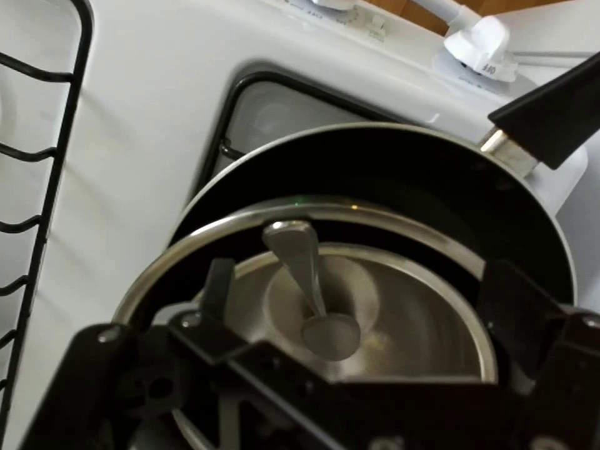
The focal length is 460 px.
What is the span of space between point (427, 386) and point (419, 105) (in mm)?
254

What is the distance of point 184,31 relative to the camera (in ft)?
0.974

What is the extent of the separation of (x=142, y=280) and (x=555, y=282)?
241 mm

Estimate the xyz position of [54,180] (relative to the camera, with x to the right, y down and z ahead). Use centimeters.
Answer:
(-18.4, -3.4, 33.3)

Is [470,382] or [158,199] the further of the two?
[158,199]

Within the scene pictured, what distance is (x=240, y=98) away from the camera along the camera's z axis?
0.317 meters

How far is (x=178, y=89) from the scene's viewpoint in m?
0.310

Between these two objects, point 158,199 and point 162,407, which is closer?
point 162,407

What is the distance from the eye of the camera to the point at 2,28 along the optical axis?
311 mm

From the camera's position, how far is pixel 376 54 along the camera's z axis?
0.323 m

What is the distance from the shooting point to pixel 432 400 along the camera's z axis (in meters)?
0.092

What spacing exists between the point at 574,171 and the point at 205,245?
27.1 centimetres

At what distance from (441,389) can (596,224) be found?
39.8 centimetres

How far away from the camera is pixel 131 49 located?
0.986ft

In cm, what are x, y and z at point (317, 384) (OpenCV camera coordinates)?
(0.3, 3.0, 8.6)

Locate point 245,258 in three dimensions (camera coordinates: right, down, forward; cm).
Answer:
(-2.6, 1.6, 22.0)

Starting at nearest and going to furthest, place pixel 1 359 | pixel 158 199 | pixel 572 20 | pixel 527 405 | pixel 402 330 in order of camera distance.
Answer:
pixel 527 405, pixel 402 330, pixel 158 199, pixel 1 359, pixel 572 20

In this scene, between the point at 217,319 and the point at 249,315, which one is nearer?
the point at 217,319

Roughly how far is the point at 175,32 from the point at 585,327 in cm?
28.0

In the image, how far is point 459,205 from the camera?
11.44 inches

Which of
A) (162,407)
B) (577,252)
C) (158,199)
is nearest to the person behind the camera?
(162,407)

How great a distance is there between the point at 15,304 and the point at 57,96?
0.599 feet

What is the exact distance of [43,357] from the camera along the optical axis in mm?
390
